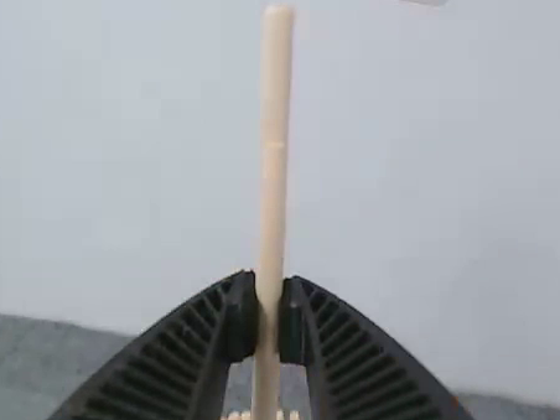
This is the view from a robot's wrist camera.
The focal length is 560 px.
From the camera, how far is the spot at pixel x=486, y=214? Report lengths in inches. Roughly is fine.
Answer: 17 in
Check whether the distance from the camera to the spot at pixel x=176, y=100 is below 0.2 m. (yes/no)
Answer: No
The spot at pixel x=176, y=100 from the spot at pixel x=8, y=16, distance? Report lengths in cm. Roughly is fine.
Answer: 14 cm
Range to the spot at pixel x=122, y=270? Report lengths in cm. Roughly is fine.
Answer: 53 cm
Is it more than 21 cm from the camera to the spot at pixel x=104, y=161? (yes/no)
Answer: Yes
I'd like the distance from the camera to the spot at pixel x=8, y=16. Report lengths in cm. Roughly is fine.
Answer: 43 cm
